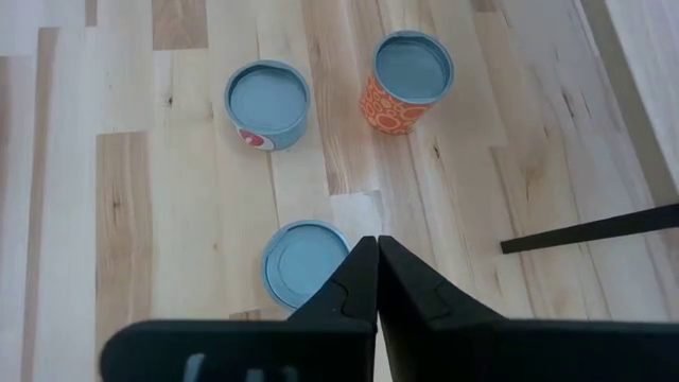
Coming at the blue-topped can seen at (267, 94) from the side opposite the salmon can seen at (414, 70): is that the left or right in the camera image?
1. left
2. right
1.
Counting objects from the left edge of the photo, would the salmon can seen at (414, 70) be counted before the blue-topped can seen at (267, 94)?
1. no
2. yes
1.
